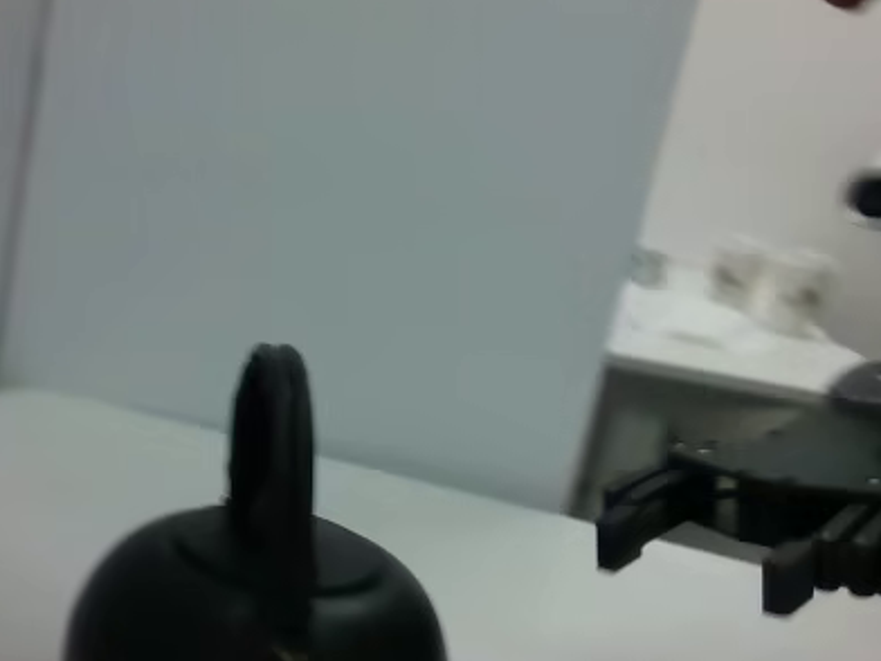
In this image, the depth of the handle located at (275, 446) is roughly 44.1 cm.
End to end, the handle located at (275, 446) spans about 8.3 cm.
